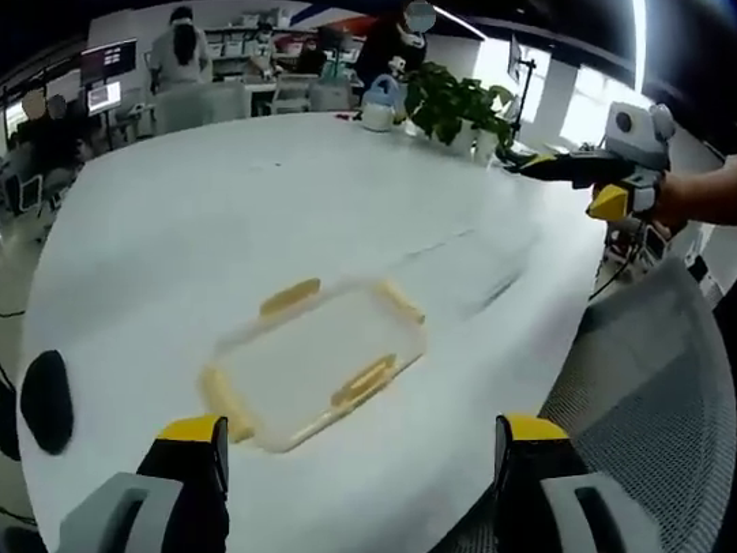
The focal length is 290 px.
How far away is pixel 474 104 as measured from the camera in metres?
0.697

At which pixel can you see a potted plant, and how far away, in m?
(457, 102), 0.691 m

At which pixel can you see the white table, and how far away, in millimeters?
(218, 228), 352 millimeters

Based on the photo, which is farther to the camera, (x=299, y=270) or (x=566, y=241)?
(x=566, y=241)

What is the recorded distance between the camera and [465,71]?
4630mm

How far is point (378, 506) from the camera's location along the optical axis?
0.479 ft

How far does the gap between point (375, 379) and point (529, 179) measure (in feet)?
3.096

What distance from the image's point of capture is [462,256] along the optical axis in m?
0.384

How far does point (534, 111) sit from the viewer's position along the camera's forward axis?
13.667ft

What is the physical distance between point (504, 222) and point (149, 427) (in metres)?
0.599

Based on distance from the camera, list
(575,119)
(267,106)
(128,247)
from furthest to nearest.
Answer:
(575,119) > (267,106) > (128,247)

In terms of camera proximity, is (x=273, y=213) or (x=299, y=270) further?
(x=273, y=213)

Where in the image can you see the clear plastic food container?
[316, 360]

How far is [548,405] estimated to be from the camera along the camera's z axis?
22.4 centimetres

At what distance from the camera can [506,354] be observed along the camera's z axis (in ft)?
0.861

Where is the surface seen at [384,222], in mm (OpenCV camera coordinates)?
(24, -79, 419)

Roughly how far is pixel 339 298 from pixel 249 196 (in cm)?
26.5

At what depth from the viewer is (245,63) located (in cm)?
316.7

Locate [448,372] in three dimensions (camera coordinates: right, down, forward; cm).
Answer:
(7.1, 8.5, 23.9)

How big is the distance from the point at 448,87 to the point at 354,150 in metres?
0.362

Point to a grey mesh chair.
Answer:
[640, 405]
